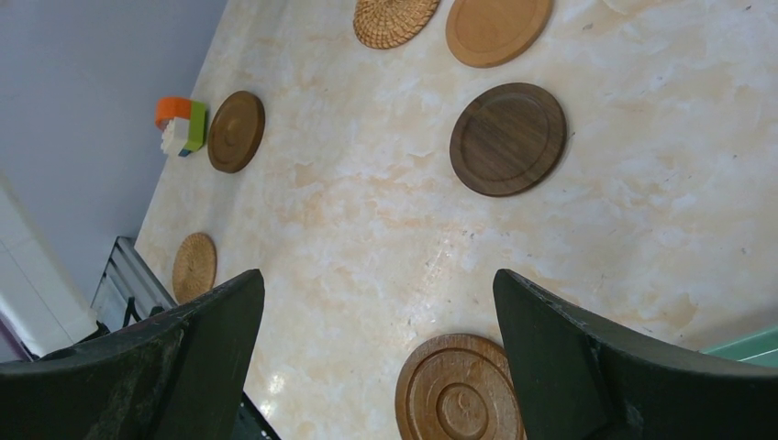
1. For alignment with the ringed brown coaster at pixel <509, 137>, what lateral step should the arm take? A rough figure will do.
right: 10 cm
2. Moving forward 11 cm along where it's aimed, does the hand stay short of the ringed brown coaster at pixel <509, 137>? True or false?
true
